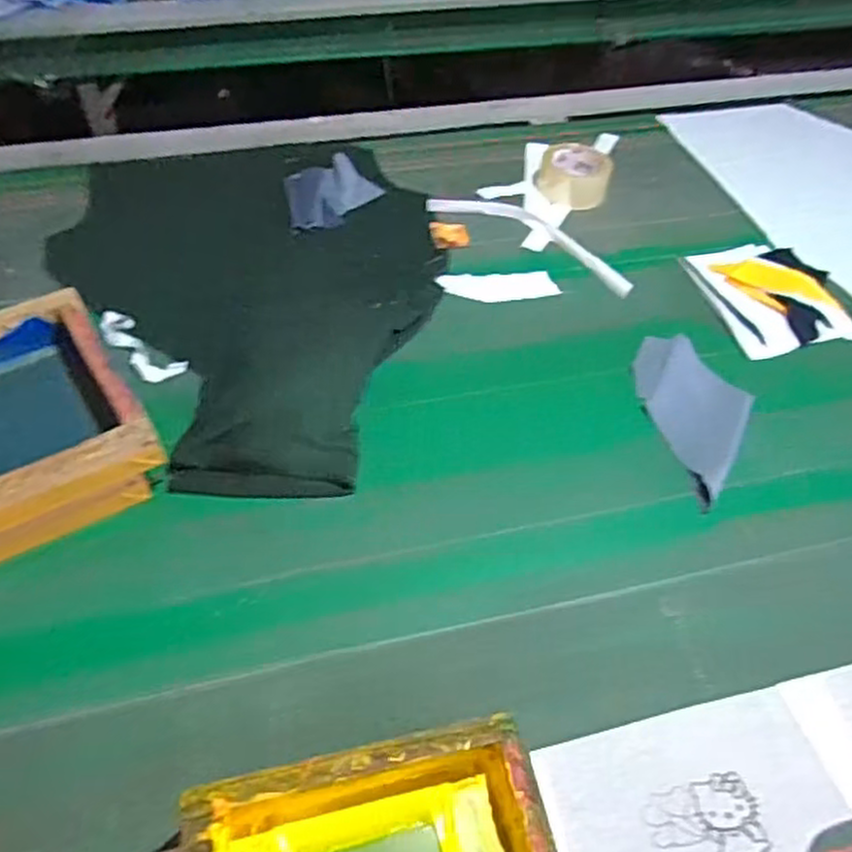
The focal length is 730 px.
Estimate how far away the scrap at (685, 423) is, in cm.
79.4
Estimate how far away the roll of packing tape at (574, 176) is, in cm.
109.0
